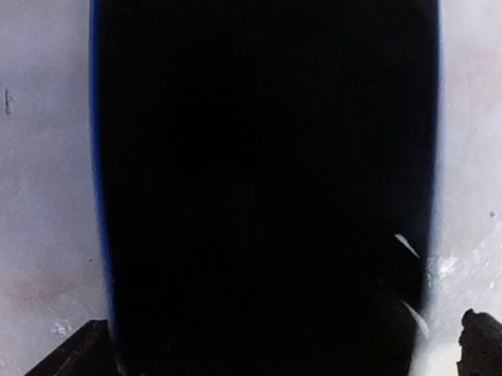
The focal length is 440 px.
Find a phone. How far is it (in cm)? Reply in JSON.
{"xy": [265, 6], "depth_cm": 9.2}
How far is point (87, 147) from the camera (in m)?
0.091
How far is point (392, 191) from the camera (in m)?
0.101
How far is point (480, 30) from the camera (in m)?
0.101
